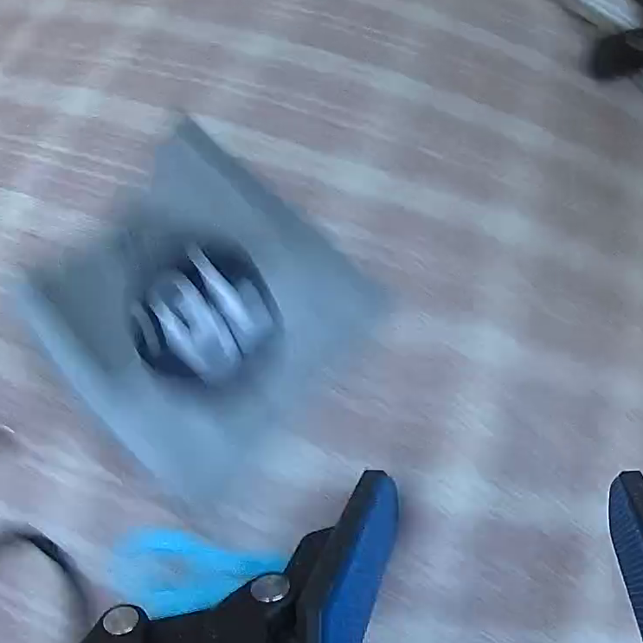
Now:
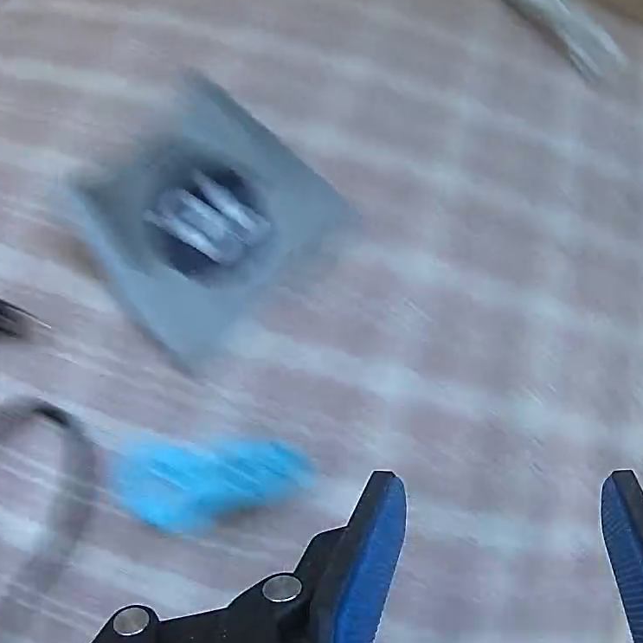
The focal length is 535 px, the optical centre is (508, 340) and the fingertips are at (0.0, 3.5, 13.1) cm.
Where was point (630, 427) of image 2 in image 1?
out of view
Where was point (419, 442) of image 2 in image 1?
[487, 560]
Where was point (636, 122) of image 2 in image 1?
out of view
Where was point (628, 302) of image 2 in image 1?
out of view
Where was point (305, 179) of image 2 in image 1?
[318, 254]
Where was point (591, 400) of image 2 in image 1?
out of view
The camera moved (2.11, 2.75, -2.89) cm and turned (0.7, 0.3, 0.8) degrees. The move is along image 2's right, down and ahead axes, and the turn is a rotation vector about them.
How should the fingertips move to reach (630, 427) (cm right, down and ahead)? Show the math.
Match in image 1: out of view, so can't triangulate
Depth ≈ 18.7 cm
Right of the camera = (x - centre x) · depth / focal length = (630 - 508) · 18.7 / 535 = 4.3 cm
Down from the camera = (y - centre y) · depth / focal length = (427 - 340) · 18.7 / 535 = 3.0 cm
From the fingertips = (right, down, depth) - fingertips = (4.3, 3.0, 18.7) - (0.0, 3.5, 13.1) = (4.3, -0.5, 5.6) cm
Between the fingers? no
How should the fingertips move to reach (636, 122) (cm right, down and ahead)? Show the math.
Match in image 1: out of view, so can't triangulate
Depth ≈ 24.2 cm
Right of the camera ≈ 6.3 cm
Down from the camera ≈ -10.7 cm
From the fingertips = (right, down, depth) - fingertips = (6.3, -10.7, 24.2) - (0.0, 3.5, 13.1) = (6.3, -14.2, 11.1) cm
Between the fingers? no
